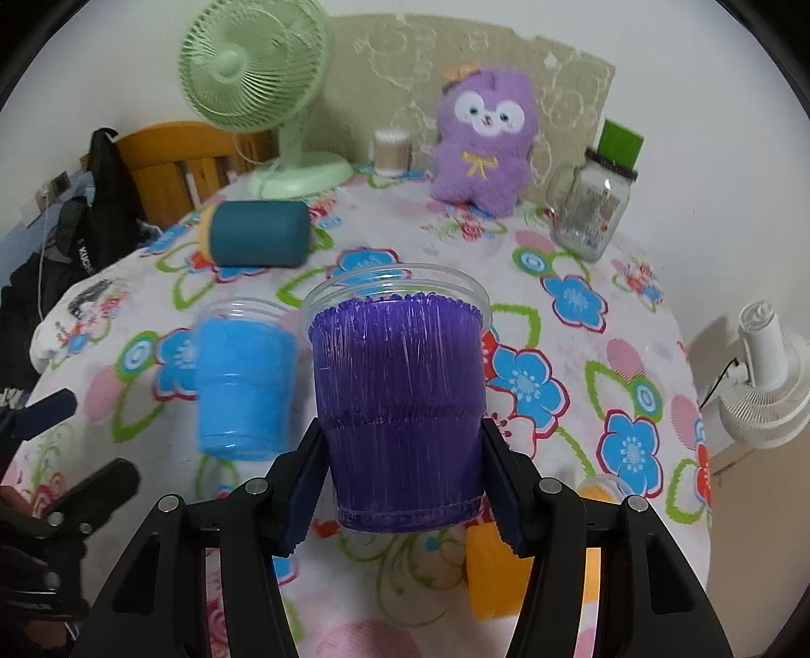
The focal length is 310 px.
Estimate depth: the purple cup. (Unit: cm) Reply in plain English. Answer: Looking through the camera, the purple cup is about 8.7 cm away.
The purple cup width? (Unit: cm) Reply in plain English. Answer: The true width of the purple cup is 5.6 cm.
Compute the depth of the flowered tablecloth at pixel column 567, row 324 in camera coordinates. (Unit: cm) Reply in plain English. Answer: The z-distance from the camera to the flowered tablecloth is 26.9 cm.
